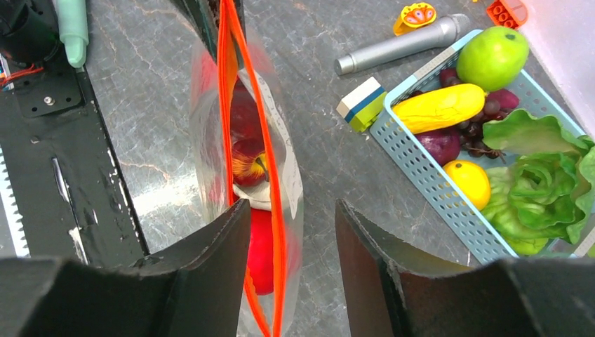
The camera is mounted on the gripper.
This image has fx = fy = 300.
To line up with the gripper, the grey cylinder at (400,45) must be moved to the left in this image.
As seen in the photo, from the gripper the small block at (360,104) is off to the right.
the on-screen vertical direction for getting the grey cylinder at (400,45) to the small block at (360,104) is down
